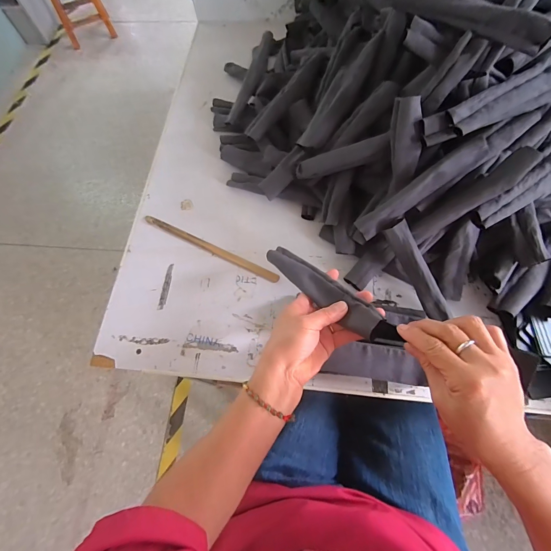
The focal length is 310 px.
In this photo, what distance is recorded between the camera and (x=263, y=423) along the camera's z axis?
32.5cm

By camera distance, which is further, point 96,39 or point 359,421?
point 96,39

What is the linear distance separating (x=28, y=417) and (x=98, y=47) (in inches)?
88.01

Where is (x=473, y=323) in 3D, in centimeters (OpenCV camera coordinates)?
(18.9, 4.6, 29.6)

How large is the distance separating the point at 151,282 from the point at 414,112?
0.464 meters

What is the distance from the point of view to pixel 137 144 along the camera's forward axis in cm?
179.4

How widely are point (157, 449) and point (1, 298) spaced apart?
38.66 inches

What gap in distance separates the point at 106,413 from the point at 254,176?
1119 mm

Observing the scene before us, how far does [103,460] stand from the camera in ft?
3.697

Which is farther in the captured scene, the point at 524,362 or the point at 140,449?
the point at 140,449

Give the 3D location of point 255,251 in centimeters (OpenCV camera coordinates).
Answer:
(-3.5, -4.1, 53.7)

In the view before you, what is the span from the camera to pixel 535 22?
34.8cm

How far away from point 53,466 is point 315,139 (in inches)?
55.23

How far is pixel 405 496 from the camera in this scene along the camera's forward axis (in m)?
0.424

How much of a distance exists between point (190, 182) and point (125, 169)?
55.58 inches

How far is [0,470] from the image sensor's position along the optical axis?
46.18 inches

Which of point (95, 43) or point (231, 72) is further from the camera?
point (95, 43)

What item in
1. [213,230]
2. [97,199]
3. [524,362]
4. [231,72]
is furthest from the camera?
[97,199]

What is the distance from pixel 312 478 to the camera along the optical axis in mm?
438

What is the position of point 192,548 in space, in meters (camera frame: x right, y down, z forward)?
(-0.075, 0.246, 0.280)

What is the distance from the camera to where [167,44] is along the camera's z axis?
2197mm

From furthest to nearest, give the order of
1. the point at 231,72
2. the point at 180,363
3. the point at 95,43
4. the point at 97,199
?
the point at 95,43, the point at 97,199, the point at 231,72, the point at 180,363

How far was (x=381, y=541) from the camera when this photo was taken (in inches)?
13.41
